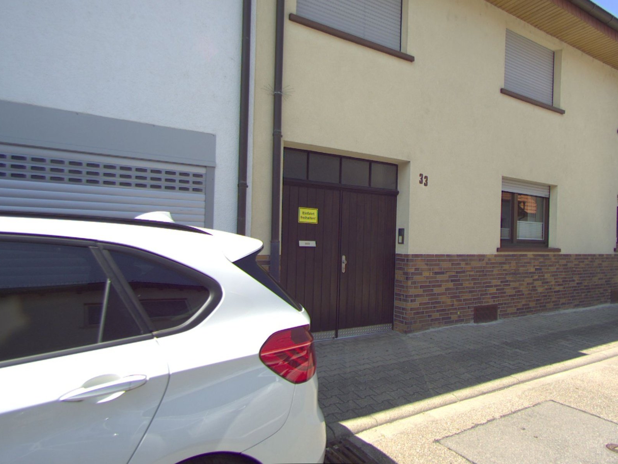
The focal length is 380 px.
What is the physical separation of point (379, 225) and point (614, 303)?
22.1 ft

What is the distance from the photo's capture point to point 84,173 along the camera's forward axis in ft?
12.3

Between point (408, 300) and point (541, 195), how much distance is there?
4.39 m

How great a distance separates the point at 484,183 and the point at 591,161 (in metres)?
3.93

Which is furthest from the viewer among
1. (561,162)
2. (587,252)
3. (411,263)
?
(587,252)

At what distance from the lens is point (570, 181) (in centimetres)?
815

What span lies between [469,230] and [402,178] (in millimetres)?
1710

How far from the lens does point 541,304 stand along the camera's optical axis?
24.8ft

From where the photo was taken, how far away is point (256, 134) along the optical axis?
15.2 ft

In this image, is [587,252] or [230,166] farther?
[587,252]

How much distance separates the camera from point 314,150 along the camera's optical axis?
207 inches

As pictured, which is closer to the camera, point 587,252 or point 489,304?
point 489,304

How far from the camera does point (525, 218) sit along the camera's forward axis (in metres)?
8.24

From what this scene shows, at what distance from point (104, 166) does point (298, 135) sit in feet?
7.38

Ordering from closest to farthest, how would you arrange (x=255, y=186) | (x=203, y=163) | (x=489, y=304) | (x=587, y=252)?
1. (x=203, y=163)
2. (x=255, y=186)
3. (x=489, y=304)
4. (x=587, y=252)

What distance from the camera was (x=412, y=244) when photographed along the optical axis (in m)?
5.89

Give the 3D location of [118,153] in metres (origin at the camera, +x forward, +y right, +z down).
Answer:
(3.84, -1.88, -0.74)

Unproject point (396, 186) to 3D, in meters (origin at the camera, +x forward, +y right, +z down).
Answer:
(6.02, 1.39, -0.70)

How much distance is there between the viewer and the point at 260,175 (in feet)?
15.3

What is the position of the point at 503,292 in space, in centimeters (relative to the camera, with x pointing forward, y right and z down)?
(698, 363, 109)

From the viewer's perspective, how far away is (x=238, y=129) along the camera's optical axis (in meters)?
4.38

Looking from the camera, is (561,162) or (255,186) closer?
(255,186)

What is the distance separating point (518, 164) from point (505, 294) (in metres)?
2.40
